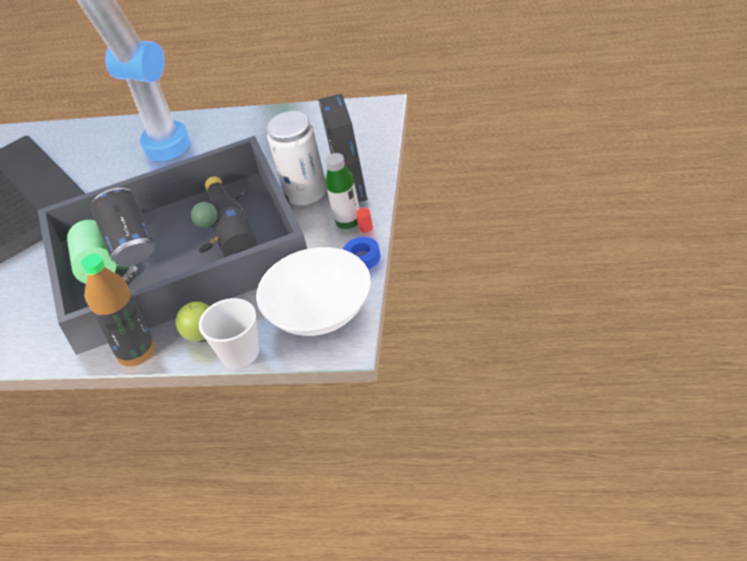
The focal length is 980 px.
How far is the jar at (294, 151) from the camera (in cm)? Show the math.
Actual span ≈ 16.3 cm
Edge pixels: (285, 112), (307, 204)
Span in the image = √((307 - 285)² + (204 - 112)²) = 95 px
Depth = focal length × actual span / span in the image = 980 × 16.3 / 95 = 168.1 cm
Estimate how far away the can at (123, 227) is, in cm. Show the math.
Actual span ≈ 12.6 cm
Edge pixels: (108, 190), (137, 263)
Span in the image = √((137 - 108)² + (263 - 190)²) = 79 px
Depth = focal length × actual span / span in the image = 980 × 12.6 / 79 = 156.3 cm
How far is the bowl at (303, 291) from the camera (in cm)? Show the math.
Actual span ≈ 17.1 cm
Edge pixels: (257, 291), (367, 291)
Span in the image = 367 - 257 = 110 px
Depth = focal length × actual span / span in the image = 980 × 17.1 / 110 = 152.3 cm
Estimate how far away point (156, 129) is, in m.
1.85
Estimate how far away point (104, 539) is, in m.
2.04
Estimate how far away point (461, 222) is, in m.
2.56
